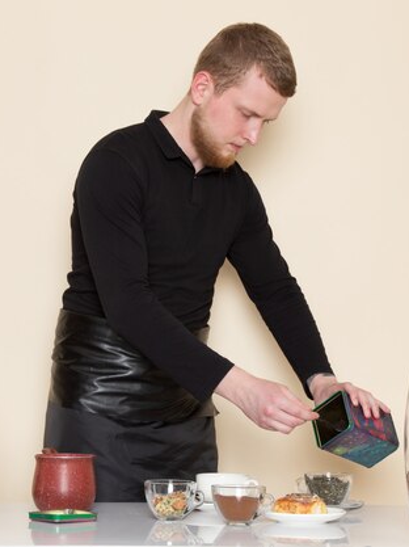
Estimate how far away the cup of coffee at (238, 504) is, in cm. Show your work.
Opposite edges: (212, 499), (265, 499)
Real size: about 8.7 cm
Size in pixels = 265 - 212 = 53 px
Focal length: about 1020 px
Depth = focal length * real size / size in pixels = 1020 * 8.7 / 53 = 167.4 cm
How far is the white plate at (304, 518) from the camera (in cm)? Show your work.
Opposite edges: (266, 518), (346, 514)
Real size: about 13.1 cm
Size in pixels = sqrt((346 - 266)^2 + (518 - 514)^2) = 80 px
Depth = focal length * real size / size in pixels = 1020 * 13.1 / 80 = 167.0 cm
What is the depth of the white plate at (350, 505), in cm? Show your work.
Opposite edges: (339, 505), (364, 505)
Real size: about 4.8 cm
Size in pixels = 364 - 339 = 25 px
Depth = focal length * real size / size in pixels = 1020 * 4.8 / 25 = 195.8 cm
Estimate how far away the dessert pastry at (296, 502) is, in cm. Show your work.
Opposite edges: (272, 503), (326, 505)
Real size: about 9.0 cm
Size in pixels = sqrt((326 - 272)^2 + (505 - 503)^2) = 54 px
Depth = focal length * real size / size in pixels = 1020 * 9.0 / 54 = 170.0 cm
